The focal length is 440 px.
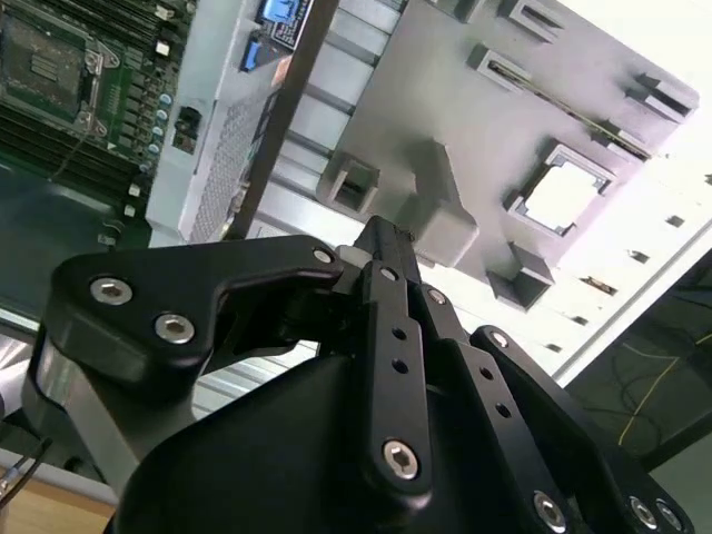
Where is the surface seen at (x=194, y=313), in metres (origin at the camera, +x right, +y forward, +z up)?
(-0.027, 0.075, -0.008)

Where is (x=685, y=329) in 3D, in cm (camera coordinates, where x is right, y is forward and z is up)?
(104.8, 137.6, -20.6)

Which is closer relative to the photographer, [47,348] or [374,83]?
[47,348]

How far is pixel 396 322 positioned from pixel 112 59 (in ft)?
1.09

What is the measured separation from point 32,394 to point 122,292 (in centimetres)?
2.7

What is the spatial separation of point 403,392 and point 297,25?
0.961ft

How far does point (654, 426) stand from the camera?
5.402 ft

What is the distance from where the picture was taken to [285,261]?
0.10 metres

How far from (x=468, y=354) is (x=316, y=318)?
0.123 feet

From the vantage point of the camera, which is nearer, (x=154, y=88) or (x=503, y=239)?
(x=154, y=88)

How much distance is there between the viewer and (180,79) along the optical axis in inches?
6.94

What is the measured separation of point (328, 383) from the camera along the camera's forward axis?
8.2 cm

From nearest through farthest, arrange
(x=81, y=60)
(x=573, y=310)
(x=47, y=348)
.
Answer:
(x=47, y=348) < (x=81, y=60) < (x=573, y=310)

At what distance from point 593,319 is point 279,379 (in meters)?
0.43

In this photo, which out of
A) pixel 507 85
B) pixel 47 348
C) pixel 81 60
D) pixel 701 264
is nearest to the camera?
pixel 47 348

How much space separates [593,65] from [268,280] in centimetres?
31.6

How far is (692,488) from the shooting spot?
1.59 metres

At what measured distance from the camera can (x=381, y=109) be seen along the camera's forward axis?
0.33m

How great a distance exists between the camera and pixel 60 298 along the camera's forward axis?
0.217ft

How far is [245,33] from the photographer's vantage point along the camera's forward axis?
0.17 m

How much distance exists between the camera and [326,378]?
8.2cm

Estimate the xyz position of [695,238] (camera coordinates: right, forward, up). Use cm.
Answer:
(29.4, 37.4, 2.2)

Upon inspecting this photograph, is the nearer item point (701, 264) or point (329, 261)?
point (329, 261)
